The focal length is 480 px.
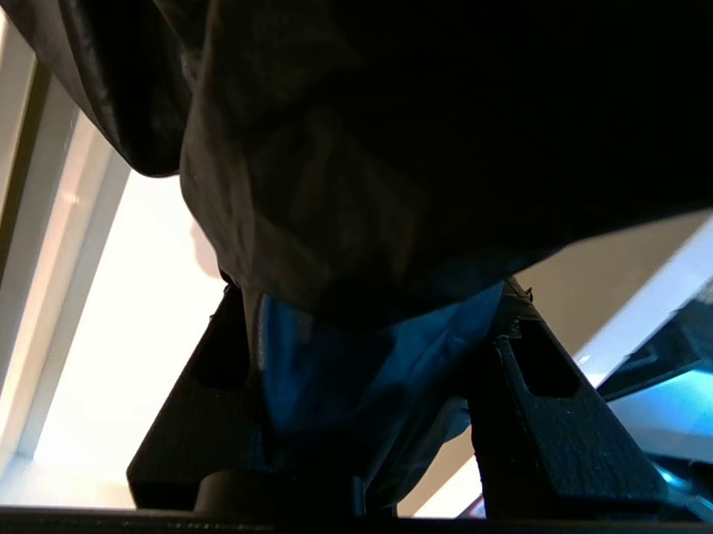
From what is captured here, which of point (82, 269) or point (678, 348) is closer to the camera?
point (82, 269)

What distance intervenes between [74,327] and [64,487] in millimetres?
143

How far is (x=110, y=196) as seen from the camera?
0.824 ft

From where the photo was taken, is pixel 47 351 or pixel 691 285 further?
pixel 47 351

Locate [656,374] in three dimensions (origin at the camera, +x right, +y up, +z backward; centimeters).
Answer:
(26.5, -9.5, -43.8)

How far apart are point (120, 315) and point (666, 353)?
46.7 cm

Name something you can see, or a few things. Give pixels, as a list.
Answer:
- black folding umbrella [410, 147]

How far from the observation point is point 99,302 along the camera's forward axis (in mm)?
290

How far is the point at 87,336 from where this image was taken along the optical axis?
302 millimetres

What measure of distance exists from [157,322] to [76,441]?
137mm

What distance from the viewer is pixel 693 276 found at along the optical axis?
163 millimetres

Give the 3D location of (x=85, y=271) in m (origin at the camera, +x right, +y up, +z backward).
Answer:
(-0.162, -0.002, -0.274)

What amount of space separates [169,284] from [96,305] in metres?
0.052

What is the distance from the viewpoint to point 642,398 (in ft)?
1.422

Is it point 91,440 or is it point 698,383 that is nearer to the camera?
point 91,440

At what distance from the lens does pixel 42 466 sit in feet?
1.139

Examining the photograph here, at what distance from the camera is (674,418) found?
446mm

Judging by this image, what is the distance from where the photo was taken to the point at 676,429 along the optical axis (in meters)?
0.450
